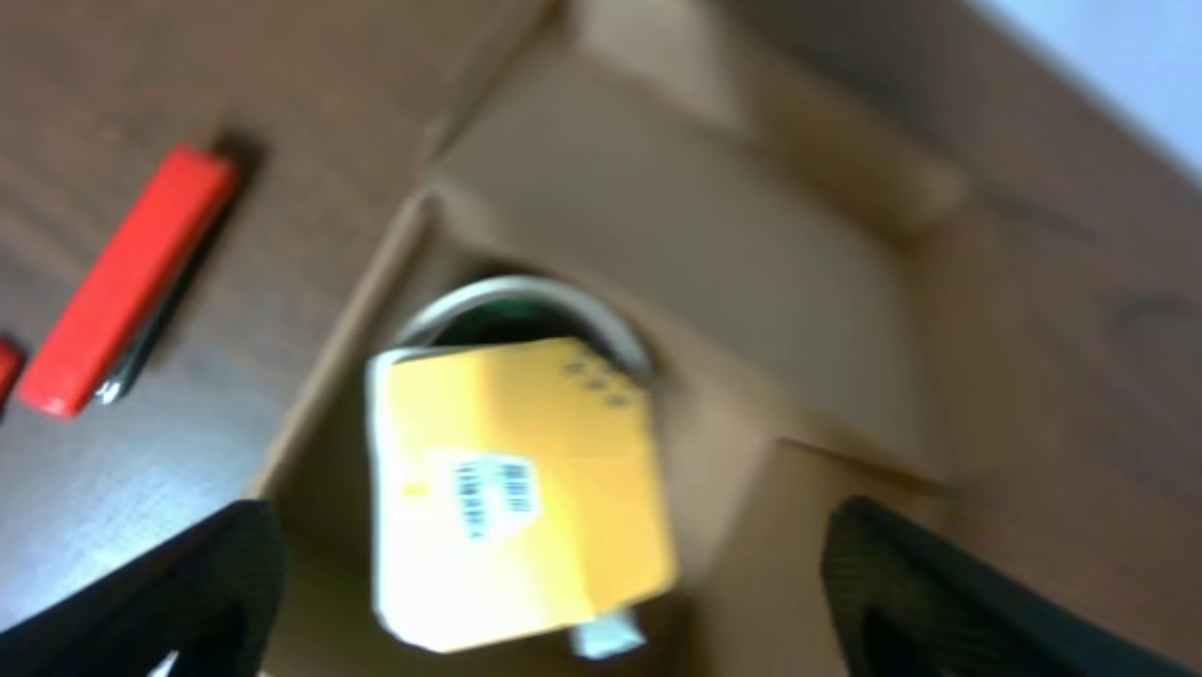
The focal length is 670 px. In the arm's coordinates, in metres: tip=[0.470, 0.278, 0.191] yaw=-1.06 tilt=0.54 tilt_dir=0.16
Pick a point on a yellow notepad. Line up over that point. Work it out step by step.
Yellow notepad: at (522, 518)
Spot straight below the gripper: (482, 448)
Error right in the image ≈ 0.011 m
Error up in the image ≈ -0.019 m
Image right, in the arm's axes = (cos(yaw), sin(yaw)) = (cos(-1.06), sin(-1.06)) = (0.489, -0.872)
Image up, in the arm's axes = (-sin(yaw), cos(yaw)) = (0.872, 0.489)
Move = error right × image right + error up × image up = 0.011 × (0.489, -0.872) + (-0.019) × (0.872, 0.489) = (-0.011, -0.019) m
Target = tip + move = (0.470, 0.278) + (-0.011, -0.019) = (0.459, 0.259) m
Length of the move = √((-0.011)² + (-0.019)²) = 0.022 m
Lined up before the move (within 0.02 m)? 0.022 ≥ 0.02, so no
